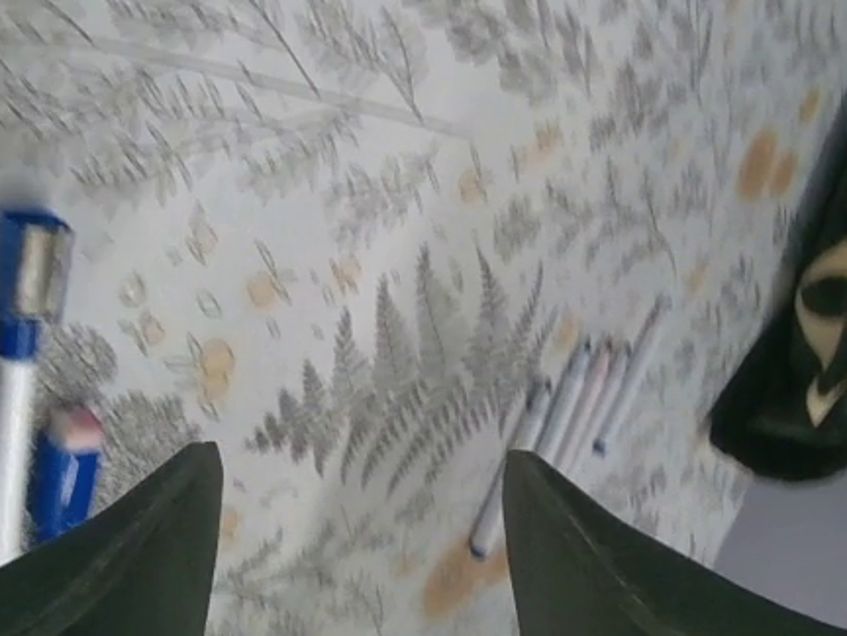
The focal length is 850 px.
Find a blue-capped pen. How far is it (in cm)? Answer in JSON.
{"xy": [71, 438], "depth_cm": 20.9}
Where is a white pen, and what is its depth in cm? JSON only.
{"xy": [532, 413], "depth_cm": 37.9}
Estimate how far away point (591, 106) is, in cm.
32.2
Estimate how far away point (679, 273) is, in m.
0.43
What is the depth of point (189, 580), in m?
0.12
